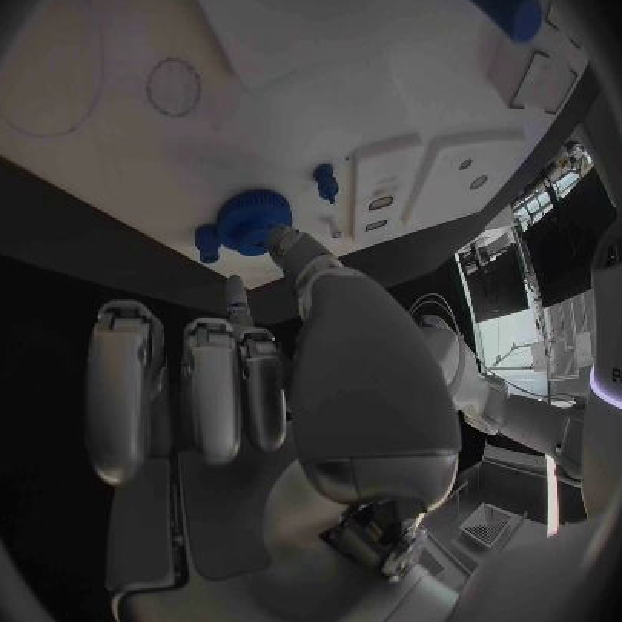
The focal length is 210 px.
what is distance of the spot at pixel <223, 155> to the camera
(Unit: cm)
9.4
So how far away from us is the spot at pixel <355, 181> in this picture in cm?
14.1
I want to know how far the disc at <244, 221> is from the spot at pixel <223, 155>. (Unit: cm)
4.5
Please compute the straight-line distance between the spot at pixel <330, 148> and the spot at pixel <318, 218>. (Unit: cm)
7.4
the depth at the disc at <244, 221> in cm?
13.5
